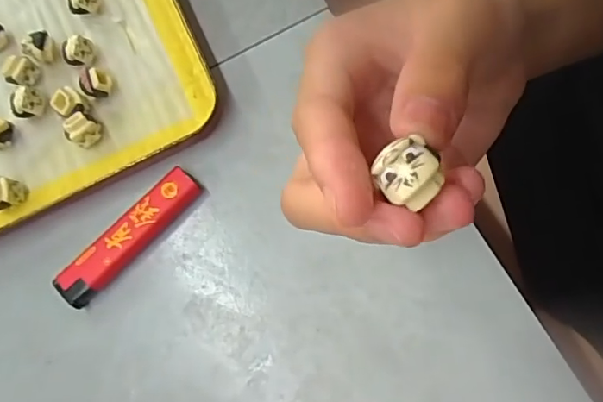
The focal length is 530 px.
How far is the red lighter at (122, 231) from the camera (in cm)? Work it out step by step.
Opposite edges: (62, 298), (190, 176)
True span ≈ 8.6 cm
Apparent span = √((190 − 62)² + (298 − 176)²) = 177 px
Distance = focal length × true span / apparent span = 530 × 8.6 / 177 = 25.8 cm
